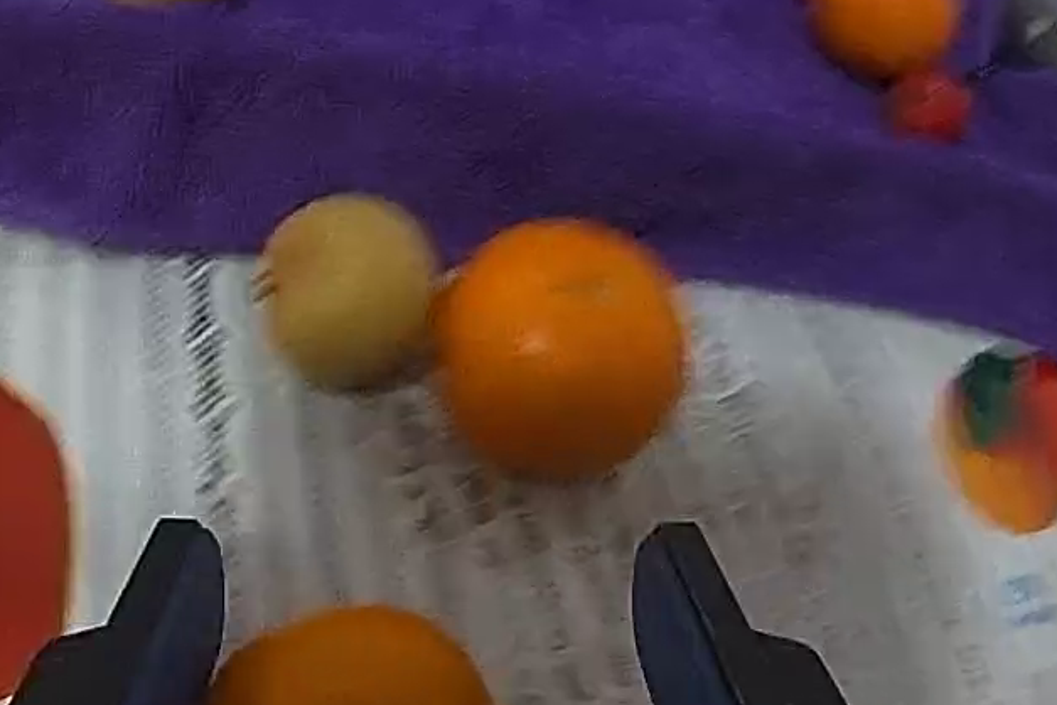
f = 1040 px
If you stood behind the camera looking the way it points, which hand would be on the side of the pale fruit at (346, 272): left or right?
Left

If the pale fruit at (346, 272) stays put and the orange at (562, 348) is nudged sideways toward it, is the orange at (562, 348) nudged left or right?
Left

